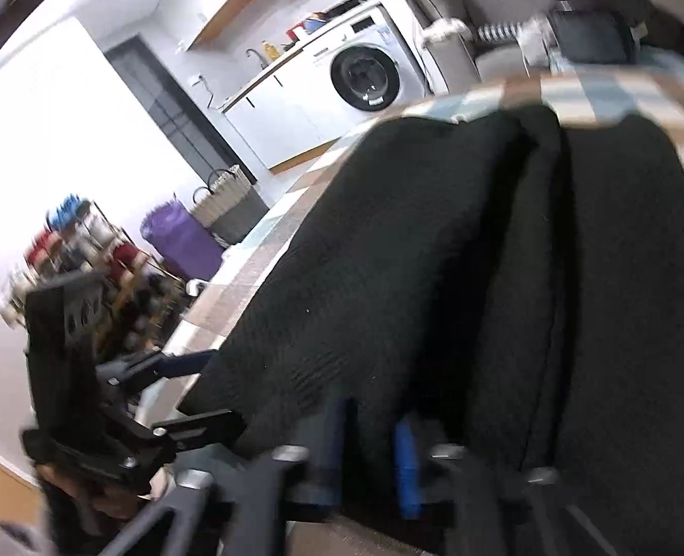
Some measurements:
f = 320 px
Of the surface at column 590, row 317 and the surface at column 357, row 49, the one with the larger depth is the surface at column 357, row 49.
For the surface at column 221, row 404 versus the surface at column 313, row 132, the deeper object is the surface at column 313, row 132.
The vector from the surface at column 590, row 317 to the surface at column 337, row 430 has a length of 4.7 inches.
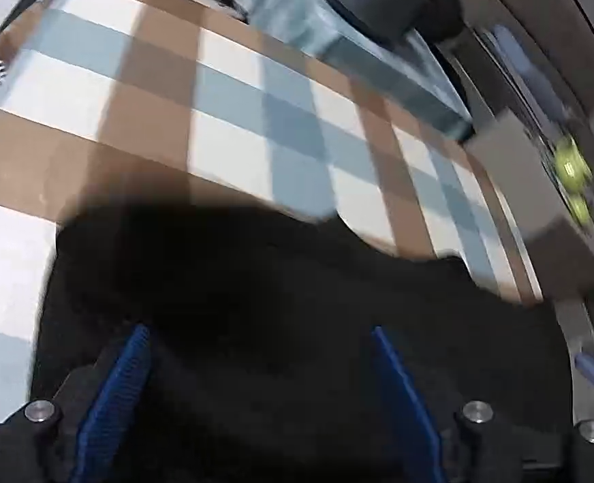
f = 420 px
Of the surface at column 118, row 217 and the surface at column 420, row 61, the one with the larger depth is the surface at column 420, row 61.
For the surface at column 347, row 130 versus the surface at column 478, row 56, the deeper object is the surface at column 478, row 56.
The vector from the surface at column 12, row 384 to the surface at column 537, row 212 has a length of 37.6 inches.
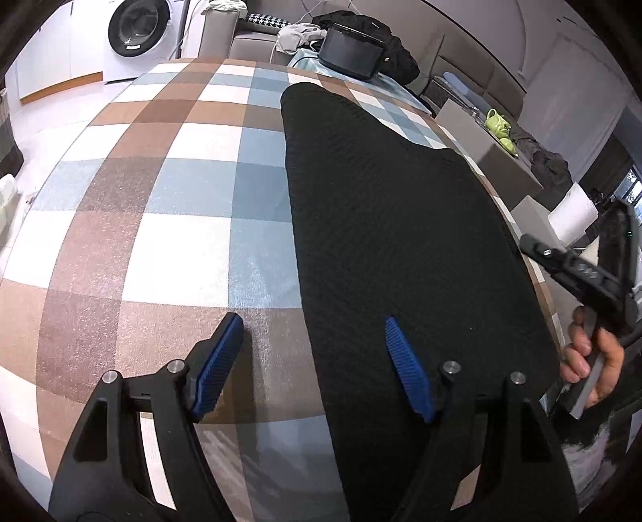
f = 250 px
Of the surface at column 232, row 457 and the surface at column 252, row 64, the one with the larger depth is the surface at column 252, row 64.
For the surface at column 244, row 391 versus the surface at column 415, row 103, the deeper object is the surface at column 415, row 103.
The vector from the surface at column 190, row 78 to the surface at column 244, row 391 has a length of 16.3 inches.
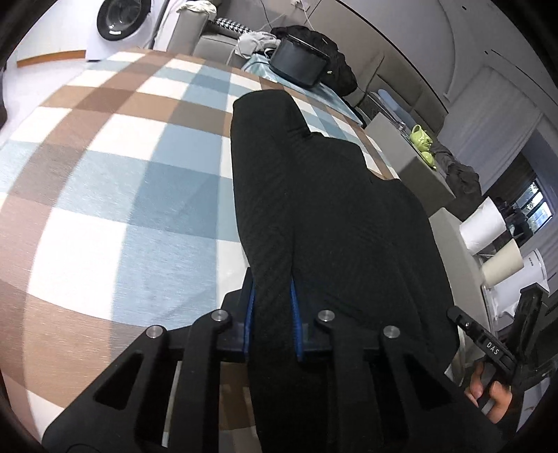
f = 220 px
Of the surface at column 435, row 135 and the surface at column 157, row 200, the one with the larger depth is the surface at column 435, row 135.
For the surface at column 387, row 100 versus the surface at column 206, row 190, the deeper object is the surface at column 387, row 100.
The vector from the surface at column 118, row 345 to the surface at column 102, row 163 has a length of 5.4 inches.
